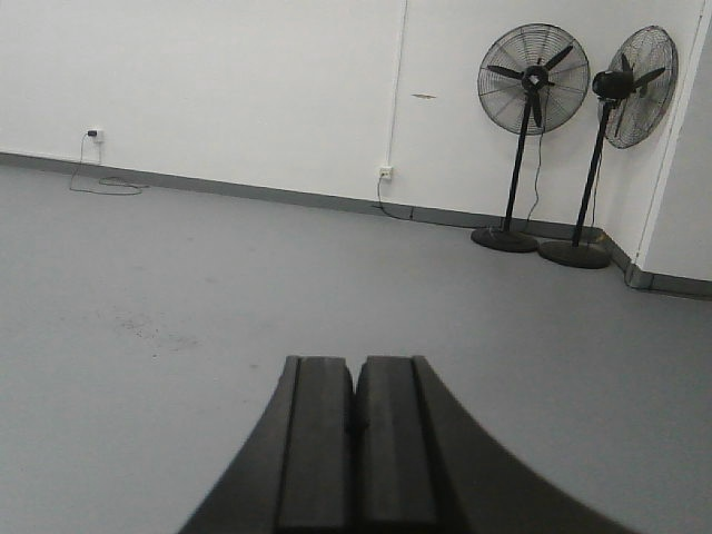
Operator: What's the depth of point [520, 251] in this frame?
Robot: 318.3 centimeters
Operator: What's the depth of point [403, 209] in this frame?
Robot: 362.2 centimeters
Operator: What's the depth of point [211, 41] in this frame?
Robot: 349.6 centimeters
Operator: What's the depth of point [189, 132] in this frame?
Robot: 374.7 centimeters
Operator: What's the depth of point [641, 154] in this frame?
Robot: 293.7 centimeters
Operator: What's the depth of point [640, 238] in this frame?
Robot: 282.9 centimeters
